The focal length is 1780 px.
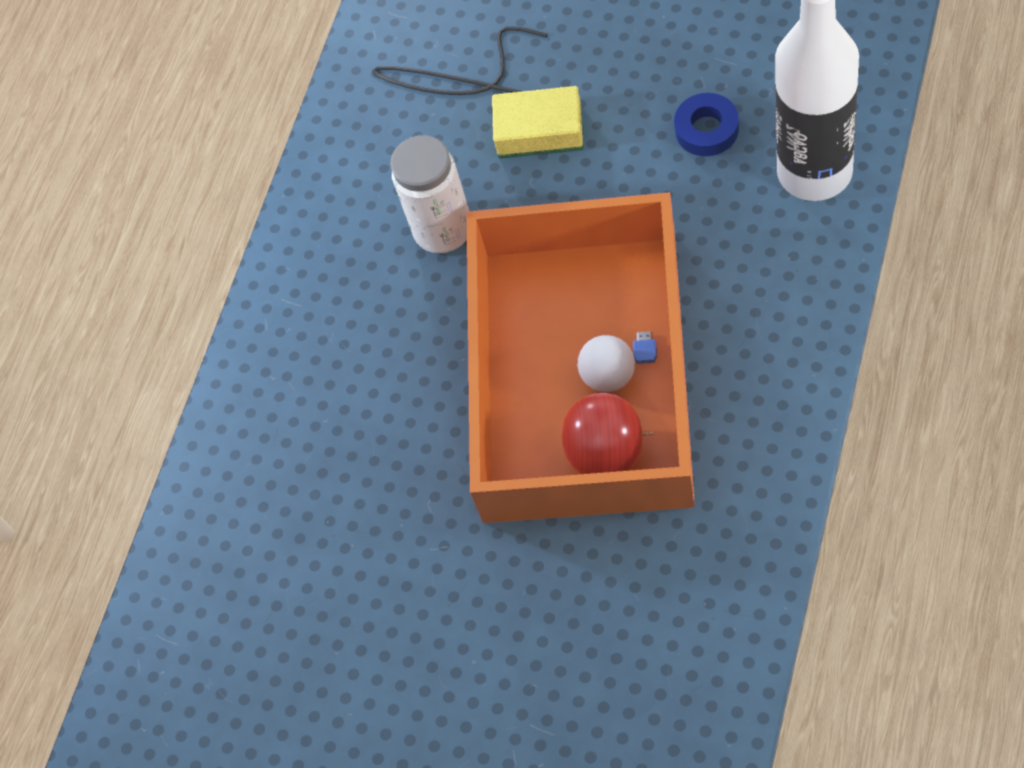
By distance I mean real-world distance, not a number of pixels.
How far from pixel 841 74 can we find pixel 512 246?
37.6cm

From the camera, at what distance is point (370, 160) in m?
1.89

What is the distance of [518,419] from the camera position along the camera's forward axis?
1725mm

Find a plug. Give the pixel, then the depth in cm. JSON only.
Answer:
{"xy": [645, 348], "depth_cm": 172.8}

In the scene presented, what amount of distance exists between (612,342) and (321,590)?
1.184ft

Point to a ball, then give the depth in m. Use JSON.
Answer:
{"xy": [606, 363], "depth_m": 1.681}

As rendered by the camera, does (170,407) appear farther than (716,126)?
Yes

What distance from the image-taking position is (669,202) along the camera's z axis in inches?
67.93

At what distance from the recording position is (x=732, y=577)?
5.336 feet

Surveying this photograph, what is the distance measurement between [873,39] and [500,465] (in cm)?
60.9

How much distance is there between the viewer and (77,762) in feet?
5.37

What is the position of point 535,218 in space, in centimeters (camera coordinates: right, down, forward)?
(2.3, -16.2, 175.0)

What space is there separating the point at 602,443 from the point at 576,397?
116mm

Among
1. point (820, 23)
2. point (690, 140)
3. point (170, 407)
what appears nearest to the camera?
point (820, 23)

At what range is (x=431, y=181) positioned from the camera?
5.608 ft

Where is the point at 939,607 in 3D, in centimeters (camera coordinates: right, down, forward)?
(61.4, 32.1, 255.8)

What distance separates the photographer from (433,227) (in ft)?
5.82

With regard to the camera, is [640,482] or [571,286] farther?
[571,286]

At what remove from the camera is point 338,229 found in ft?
6.09
